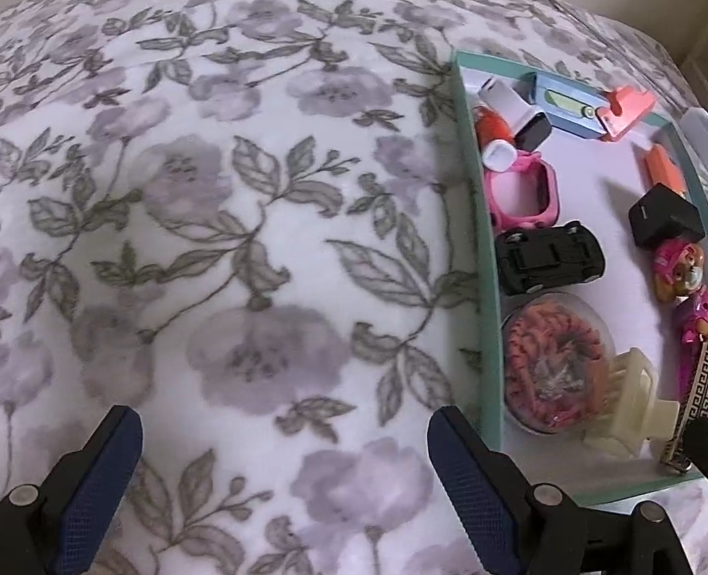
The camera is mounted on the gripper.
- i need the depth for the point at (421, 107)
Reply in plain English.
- That's 11.0 inches.
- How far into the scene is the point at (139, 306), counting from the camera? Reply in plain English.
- I'd estimate 8.0 inches.
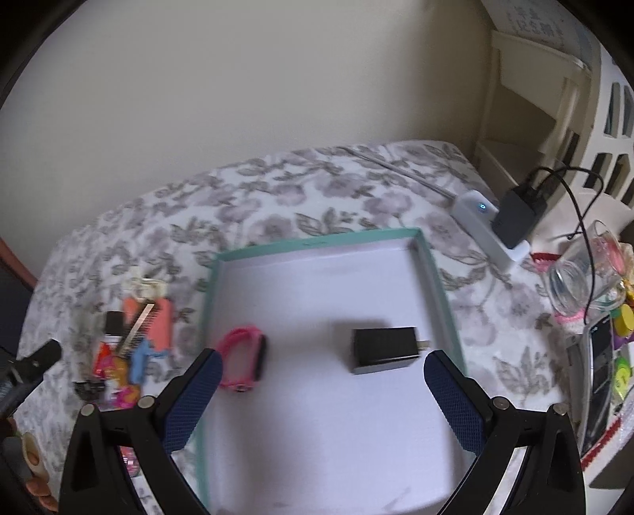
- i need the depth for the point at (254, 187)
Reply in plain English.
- That's 14.5 inches.
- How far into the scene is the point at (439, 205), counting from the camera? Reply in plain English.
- I'd estimate 11.9 inches.
